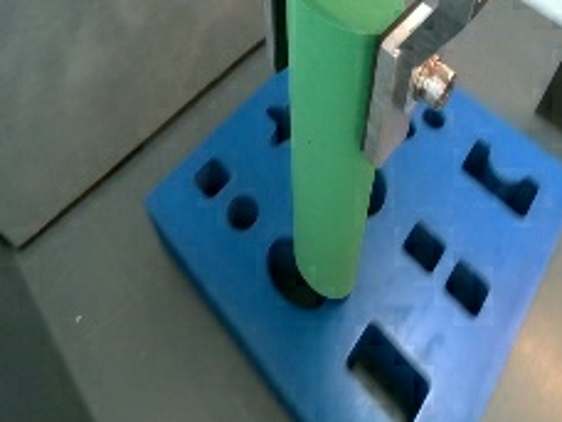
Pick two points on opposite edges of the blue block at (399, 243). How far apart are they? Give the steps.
True span ~ 23.1 cm
Opposite edges: (264, 371), (517, 133)
Span in pixels = sqrt((517 - 264)**2 + (371 - 133)**2) = 347 px
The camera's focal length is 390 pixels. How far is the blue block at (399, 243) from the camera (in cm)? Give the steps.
Distance from the camera = focal length * true span / span in pixels = 390 * 23.1 / 347 = 26.0 cm
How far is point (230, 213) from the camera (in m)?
0.272
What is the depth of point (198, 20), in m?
0.374
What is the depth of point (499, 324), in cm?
23.1
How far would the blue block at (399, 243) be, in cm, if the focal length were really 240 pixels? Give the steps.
Distance from the camera = focal length * true span / span in pixels = 240 * 23.1 / 347 = 16.0 cm
